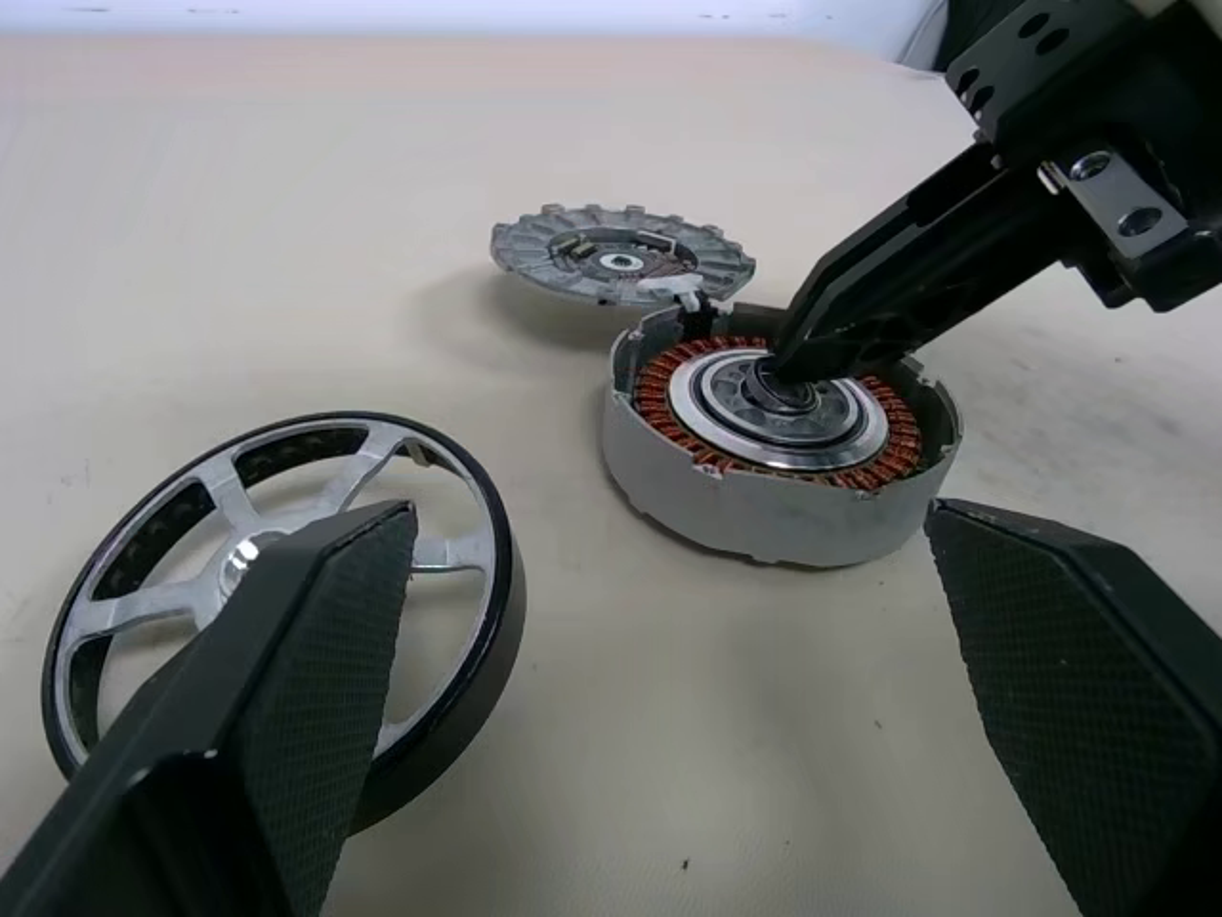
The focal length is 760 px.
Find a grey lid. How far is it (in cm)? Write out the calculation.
Position in the image: (587, 253)
Edge pixels: (491, 241), (753, 269)
Size in the image = √((753 − 491)² + (269 − 241)²) = 263 px
True size ≈ 8.8 cm
Distance = focal length × true size / size in the image = 760 × 8.8 / 263 = 25.4 cm
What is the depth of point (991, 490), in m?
0.206
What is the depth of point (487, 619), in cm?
12.8
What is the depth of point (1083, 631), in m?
0.070
